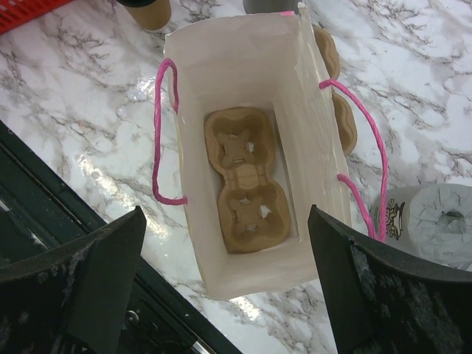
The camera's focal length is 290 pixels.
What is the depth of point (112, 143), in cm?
50.4
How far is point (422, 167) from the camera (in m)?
0.474
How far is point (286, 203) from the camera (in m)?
0.442
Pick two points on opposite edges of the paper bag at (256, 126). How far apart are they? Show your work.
True size ≈ 22.2 cm
Edges: (239, 16), (282, 290)
Apparent size = √((282 − 239)² + (290 − 16)²) = 277 px
